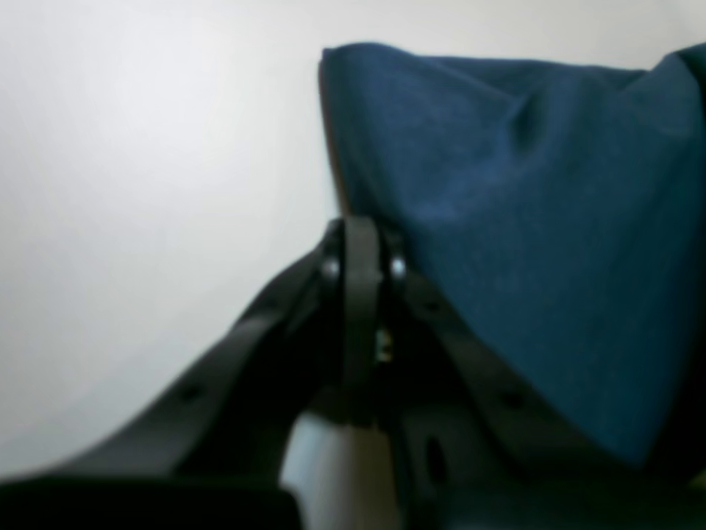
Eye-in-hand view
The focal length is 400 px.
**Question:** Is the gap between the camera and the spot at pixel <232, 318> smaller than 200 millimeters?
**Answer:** yes

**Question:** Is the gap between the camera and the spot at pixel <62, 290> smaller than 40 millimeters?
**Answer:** no

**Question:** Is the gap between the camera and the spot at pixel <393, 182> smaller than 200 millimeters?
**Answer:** yes

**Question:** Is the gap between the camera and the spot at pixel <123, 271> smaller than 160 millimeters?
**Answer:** yes

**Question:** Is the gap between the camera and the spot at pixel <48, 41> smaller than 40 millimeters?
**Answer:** no

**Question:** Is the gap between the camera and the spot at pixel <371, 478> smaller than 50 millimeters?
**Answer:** no

